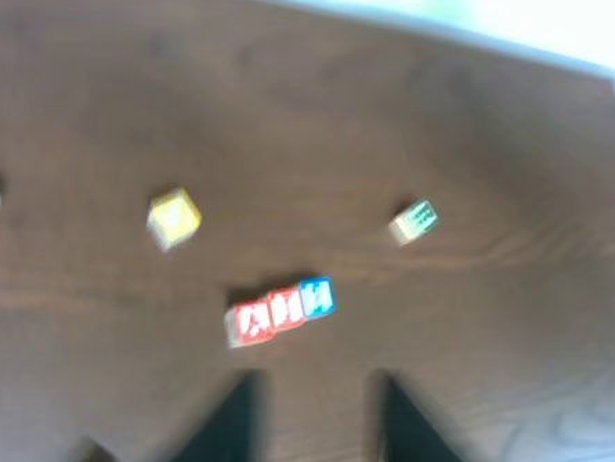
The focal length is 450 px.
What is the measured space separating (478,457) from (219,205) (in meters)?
0.365

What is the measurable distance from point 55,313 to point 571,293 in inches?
23.81

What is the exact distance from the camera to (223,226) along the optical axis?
0.408 m

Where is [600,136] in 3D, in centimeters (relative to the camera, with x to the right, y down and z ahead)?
(50.5, -16.3, 75.9)

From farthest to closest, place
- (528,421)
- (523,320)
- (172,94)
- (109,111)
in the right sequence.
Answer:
(523,320), (528,421), (172,94), (109,111)

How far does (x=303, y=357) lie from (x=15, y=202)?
0.263m

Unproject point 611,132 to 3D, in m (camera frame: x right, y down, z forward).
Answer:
(0.539, -0.175, 0.780)

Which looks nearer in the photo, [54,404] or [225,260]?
[54,404]

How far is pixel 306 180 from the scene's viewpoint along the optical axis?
462 mm

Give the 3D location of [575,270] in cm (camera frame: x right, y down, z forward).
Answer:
(37.4, 5.5, 61.6)

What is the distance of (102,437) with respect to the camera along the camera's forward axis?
0.319 m

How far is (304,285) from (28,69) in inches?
11.52

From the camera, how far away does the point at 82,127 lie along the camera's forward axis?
0.378 meters

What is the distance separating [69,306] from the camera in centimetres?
33.5

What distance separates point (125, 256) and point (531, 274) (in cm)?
48.6

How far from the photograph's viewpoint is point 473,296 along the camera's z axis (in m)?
0.518

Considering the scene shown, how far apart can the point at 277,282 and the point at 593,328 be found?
46.2 cm

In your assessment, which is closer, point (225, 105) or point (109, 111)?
point (109, 111)

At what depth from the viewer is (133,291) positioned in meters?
0.358

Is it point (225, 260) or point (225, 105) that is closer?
point (225, 260)

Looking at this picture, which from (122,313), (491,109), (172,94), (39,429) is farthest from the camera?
(491,109)

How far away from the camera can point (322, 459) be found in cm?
38.3

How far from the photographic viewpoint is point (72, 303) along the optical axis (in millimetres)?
336
